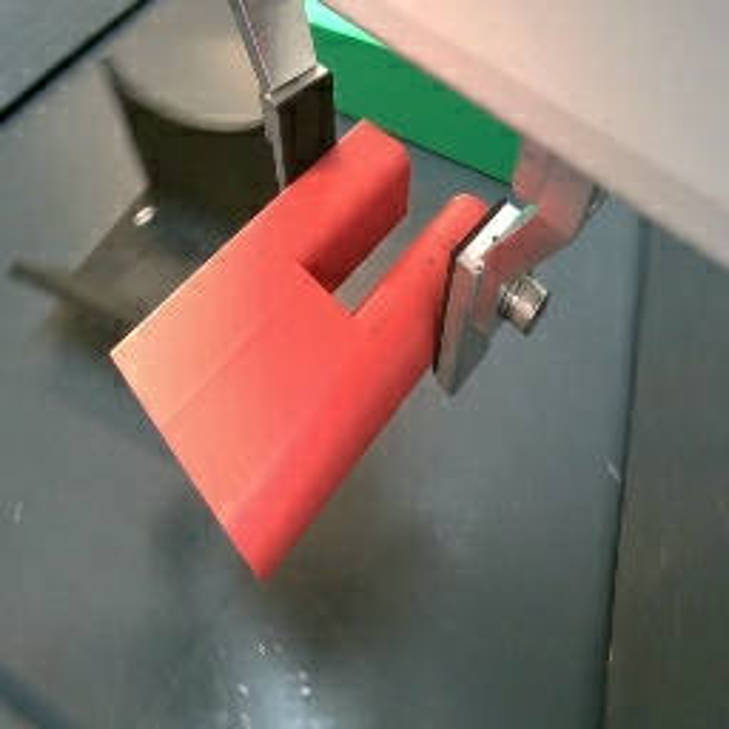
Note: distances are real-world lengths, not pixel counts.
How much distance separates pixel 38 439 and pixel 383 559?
188 millimetres

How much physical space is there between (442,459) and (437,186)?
16.4 centimetres

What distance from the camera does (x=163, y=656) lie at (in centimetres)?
18.6

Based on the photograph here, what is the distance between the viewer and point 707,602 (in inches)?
6.24

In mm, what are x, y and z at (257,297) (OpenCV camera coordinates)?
(-29, -15, 131)

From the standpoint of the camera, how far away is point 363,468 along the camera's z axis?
22.2 centimetres

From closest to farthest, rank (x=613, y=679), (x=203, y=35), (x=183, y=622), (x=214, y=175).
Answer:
(x=613, y=679)
(x=183, y=622)
(x=214, y=175)
(x=203, y=35)

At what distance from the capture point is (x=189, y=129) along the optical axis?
0.870ft

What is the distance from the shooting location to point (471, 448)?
225 mm

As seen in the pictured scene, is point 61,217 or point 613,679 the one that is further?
point 61,217

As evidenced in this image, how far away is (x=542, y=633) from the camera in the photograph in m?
0.19

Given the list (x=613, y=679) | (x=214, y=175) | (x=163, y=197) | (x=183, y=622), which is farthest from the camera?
(x=163, y=197)

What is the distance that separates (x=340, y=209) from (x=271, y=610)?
0.13 m

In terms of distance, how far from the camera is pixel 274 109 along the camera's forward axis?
0.465 feet

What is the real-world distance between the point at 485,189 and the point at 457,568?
20.5cm

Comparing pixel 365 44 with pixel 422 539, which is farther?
pixel 365 44

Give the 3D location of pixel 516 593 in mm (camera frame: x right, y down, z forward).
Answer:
(70, 75, 193)

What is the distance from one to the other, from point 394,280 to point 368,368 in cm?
2.4

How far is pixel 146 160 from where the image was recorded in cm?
29.9

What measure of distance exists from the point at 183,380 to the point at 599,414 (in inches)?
8.19

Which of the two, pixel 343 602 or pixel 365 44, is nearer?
pixel 343 602

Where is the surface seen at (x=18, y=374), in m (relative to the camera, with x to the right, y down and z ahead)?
(-0.195, 0.004, 0.254)

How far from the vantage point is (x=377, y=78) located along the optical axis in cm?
32.7
